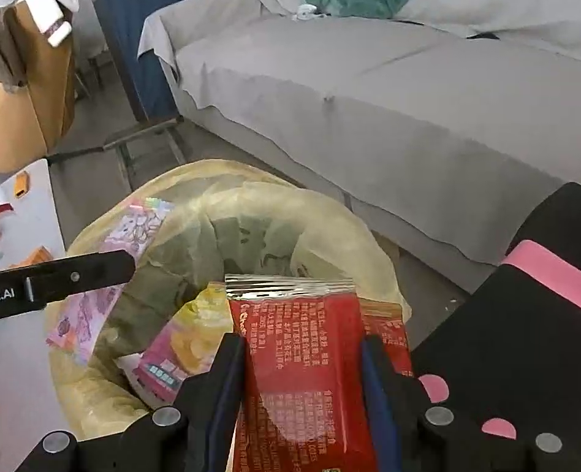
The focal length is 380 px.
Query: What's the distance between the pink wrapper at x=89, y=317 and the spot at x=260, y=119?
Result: 98.4 cm
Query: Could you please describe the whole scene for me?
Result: A black gripper holds a red packet near a lined bin containing colourful wrappers. Behind the bin is a long surface covered in pale grey material, and a white surface is partly visible at the left edge. At the right is something black with pink markings.
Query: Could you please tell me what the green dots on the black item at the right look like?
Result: The dots on the black item are actually pink, not green, and they look rounded.
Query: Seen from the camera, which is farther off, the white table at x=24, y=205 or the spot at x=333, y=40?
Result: the spot at x=333, y=40
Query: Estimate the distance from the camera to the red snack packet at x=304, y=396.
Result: 10.3 cm
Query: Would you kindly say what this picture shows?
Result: The picture shows a black gripper holding a shiny red packet in front of a bin lined with a pale yellowish bag that has wrappers inside.
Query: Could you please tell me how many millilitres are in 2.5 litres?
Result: There are 2,500 millilitres in 2.5 litres.
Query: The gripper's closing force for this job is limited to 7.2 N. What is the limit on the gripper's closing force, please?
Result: The closing force is limited to 7.2 N.
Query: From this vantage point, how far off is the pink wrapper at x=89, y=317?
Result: 18.9 cm
